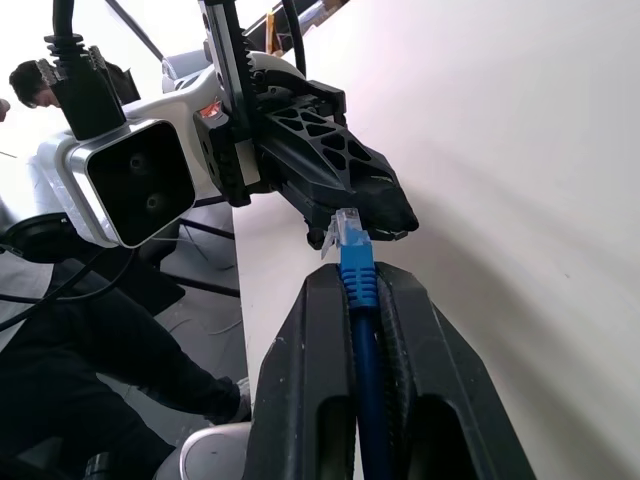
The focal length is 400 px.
How far does point 255,286 lie from the point of view of this shot? In mm, please.
Roughly 287 mm

Can you tell how far point 124,189 is from the camera? In mm, please.
Roughly 150 mm

What is the depth value of point 403,216? In mm, please.
Roughly 116 mm

Compare the depth of point 218,435 and point 599,354; which is closer to the camera?
Point 599,354

